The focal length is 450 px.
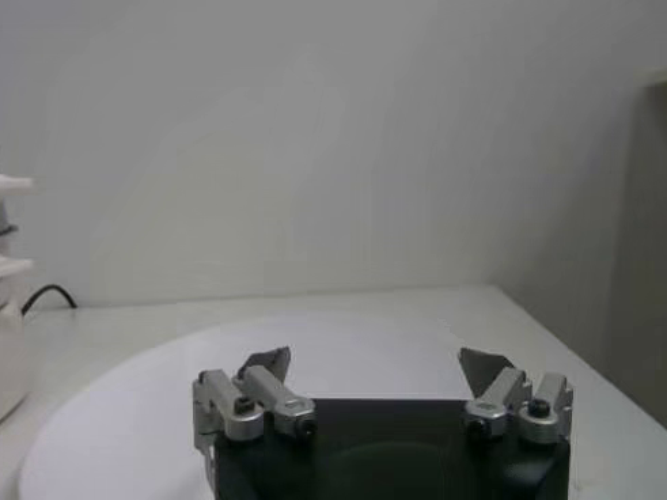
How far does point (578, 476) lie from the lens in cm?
25.4

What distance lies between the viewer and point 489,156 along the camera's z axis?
0.627 meters

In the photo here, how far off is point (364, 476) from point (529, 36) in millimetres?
645

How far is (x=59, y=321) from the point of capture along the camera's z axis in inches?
24.54

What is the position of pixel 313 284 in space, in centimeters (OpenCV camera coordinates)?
(-3.0, 5.2, 66.6)

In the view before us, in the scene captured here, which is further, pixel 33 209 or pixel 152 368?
pixel 33 209

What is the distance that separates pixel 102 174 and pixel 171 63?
186mm

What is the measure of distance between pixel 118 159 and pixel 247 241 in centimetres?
21.4

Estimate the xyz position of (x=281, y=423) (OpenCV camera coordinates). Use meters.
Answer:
(-0.016, 0.055, 0.143)

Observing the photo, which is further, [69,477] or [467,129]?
[467,129]

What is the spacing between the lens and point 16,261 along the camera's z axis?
13.36 inches

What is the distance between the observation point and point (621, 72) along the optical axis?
1.973 ft

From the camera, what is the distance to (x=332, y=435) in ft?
0.471

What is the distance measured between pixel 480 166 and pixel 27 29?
0.647 metres

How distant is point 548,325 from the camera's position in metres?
0.678

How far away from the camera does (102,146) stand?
64.2 centimetres

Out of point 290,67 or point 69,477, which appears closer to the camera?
point 69,477

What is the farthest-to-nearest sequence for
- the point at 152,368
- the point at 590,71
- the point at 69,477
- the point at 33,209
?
the point at 33,209 > the point at 590,71 > the point at 152,368 > the point at 69,477

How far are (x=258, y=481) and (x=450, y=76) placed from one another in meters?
0.599

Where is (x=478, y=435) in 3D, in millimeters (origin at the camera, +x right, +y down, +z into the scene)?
(47, 59, 140)

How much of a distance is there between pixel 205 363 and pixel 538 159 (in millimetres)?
520

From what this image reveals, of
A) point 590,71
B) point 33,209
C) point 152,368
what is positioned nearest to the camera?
point 152,368

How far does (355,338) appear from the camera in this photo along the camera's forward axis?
46.2cm
